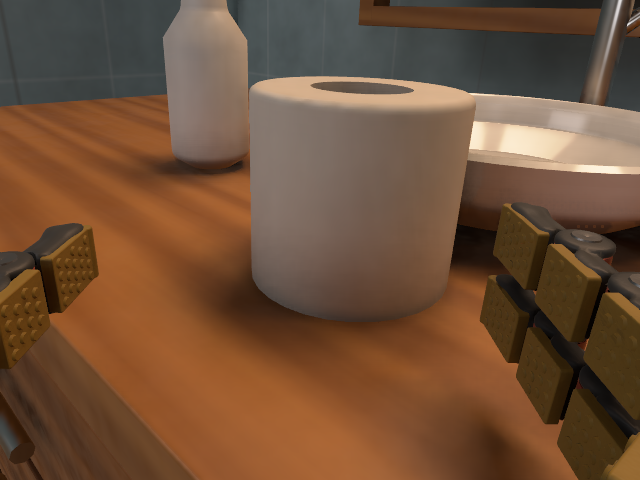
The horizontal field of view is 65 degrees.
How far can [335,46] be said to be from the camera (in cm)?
169.6

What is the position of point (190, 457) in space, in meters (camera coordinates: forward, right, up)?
(0.150, -0.039, -0.065)

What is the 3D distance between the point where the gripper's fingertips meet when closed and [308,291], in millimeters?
55

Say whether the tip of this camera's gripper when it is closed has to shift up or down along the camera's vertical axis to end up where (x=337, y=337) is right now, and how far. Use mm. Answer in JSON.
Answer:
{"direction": "down", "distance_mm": 36}

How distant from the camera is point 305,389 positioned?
0.180 meters

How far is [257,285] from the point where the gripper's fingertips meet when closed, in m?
0.083

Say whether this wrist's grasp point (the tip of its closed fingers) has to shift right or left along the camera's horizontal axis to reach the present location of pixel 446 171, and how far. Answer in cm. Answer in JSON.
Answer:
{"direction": "right", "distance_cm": 6.1}

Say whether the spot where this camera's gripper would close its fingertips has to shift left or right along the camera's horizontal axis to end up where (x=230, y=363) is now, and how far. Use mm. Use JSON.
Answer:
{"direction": "left", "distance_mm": 26}

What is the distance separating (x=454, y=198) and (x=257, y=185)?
0.088 meters

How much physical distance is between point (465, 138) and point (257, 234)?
103 millimetres

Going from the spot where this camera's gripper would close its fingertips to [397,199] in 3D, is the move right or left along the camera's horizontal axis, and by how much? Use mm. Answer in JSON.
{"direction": "right", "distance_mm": 39}

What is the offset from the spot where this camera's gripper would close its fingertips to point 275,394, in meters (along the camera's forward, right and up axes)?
(0.008, -0.007, -0.049)

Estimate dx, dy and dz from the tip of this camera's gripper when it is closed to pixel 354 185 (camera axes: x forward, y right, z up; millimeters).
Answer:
(28, 22, 27)

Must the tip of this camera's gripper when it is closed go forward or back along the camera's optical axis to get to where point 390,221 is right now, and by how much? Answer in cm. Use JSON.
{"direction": "forward", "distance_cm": 3.5}

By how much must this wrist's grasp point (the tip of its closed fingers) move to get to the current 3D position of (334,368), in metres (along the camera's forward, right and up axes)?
(0.023, 0.014, -0.044)

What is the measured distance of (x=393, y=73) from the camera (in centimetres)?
156.4

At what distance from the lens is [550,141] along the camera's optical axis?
48.1cm

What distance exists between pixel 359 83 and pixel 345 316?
0.119 metres

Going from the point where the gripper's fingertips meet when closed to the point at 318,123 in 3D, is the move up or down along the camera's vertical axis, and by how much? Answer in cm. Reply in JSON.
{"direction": "up", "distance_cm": 5.0}

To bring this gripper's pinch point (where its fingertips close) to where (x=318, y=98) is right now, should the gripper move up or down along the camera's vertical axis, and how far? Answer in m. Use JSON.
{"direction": "up", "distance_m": 0.060}
